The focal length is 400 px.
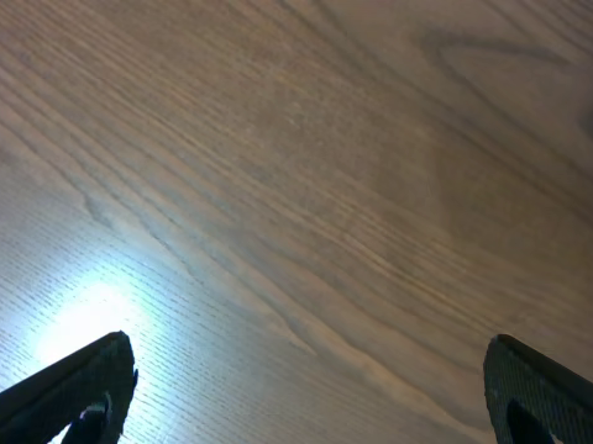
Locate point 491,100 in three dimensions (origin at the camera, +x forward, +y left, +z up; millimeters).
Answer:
(294, -145, 91)

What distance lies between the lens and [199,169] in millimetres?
302

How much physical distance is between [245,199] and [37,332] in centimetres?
18.8

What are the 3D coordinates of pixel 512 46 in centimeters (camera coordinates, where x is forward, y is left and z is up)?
(29.4, -16.2, 13.2)

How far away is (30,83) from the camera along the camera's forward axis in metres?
0.306

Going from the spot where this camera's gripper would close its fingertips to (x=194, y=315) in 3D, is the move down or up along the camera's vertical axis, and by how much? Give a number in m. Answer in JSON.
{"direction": "down", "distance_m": 0.035}

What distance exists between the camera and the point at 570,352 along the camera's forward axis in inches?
11.54

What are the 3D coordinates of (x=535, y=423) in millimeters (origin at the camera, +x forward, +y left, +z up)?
(77, -47, -39)

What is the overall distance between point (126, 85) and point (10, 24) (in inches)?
4.01

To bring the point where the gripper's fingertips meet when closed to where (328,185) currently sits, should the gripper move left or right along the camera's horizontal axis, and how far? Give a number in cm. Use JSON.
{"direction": "right", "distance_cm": 2.2}

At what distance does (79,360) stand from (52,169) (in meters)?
0.276

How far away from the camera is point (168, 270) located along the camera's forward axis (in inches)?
11.91

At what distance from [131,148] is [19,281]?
133 millimetres

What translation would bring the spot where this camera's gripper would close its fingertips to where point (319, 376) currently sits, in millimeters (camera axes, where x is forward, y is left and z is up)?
(204, -16, -81)

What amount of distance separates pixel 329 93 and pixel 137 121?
0.478 ft

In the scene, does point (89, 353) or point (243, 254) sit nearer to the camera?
point (89, 353)

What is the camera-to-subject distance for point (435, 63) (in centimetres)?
29.6

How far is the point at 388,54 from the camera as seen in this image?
11.68 inches

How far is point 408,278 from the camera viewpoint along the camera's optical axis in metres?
0.297

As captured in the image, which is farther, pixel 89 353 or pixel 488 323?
pixel 488 323

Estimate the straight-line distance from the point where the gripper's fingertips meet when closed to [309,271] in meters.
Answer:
0.204

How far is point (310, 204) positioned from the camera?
299 millimetres

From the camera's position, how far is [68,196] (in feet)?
1.000

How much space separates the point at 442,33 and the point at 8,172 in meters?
0.345
